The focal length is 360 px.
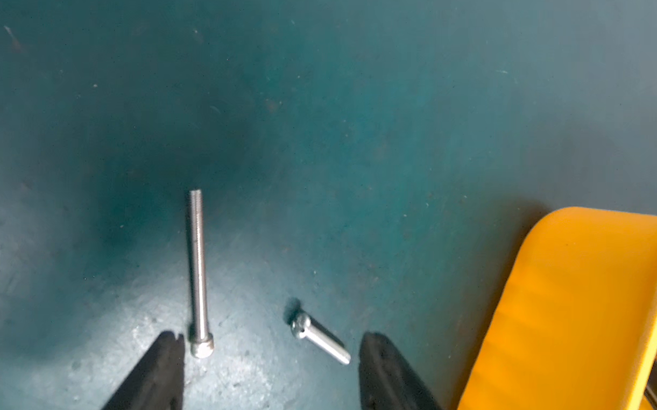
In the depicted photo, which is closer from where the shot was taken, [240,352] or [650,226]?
[240,352]

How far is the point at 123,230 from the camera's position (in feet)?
0.361

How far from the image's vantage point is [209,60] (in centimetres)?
11.4

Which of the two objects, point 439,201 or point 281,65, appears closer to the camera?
point 281,65

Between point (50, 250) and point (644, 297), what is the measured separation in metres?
0.212

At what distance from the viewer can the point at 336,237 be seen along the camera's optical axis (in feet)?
0.507

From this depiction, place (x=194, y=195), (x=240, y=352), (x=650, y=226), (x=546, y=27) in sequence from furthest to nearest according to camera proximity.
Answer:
1. (x=546, y=27)
2. (x=650, y=226)
3. (x=240, y=352)
4. (x=194, y=195)

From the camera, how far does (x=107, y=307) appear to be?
11.2 centimetres

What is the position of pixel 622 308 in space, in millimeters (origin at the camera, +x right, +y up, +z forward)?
(112, -36, 167)

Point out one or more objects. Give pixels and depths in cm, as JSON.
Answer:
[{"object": "long screw", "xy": [197, 268], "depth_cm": 12.4}, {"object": "short screw", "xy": [320, 338], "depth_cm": 15.7}]

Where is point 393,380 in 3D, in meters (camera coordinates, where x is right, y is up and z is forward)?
(0.013, -0.034, 0.084)

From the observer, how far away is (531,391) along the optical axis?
0.181 meters

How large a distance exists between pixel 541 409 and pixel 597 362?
0.094 ft

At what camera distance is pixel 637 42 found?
25.1 cm

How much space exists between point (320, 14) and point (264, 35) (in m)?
0.025

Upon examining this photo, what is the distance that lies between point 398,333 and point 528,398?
0.187 feet

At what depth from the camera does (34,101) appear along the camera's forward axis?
0.090 m

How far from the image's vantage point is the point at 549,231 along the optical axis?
207 millimetres
